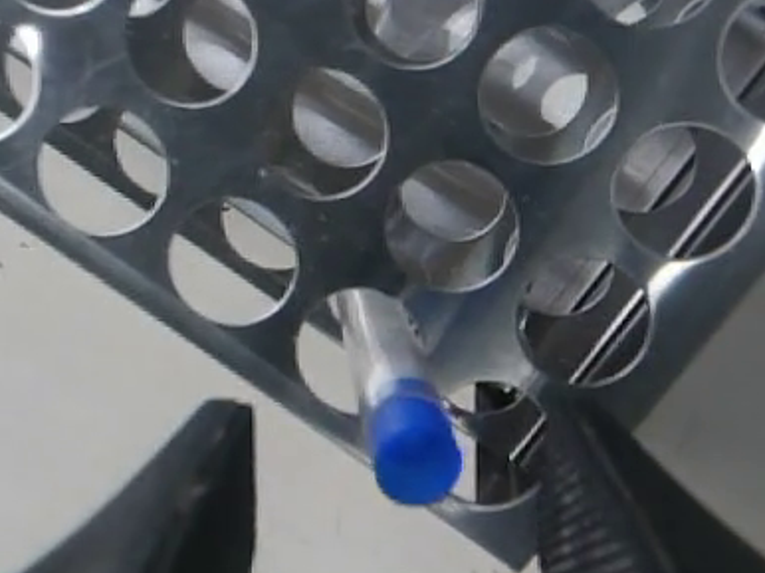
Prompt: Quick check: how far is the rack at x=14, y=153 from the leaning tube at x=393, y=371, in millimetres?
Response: Approximately 73 millimetres.

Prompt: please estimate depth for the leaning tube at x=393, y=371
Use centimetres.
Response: Approximately 13.7 centimetres.

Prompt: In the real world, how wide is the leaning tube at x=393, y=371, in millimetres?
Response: Approximately 11 millimetres.

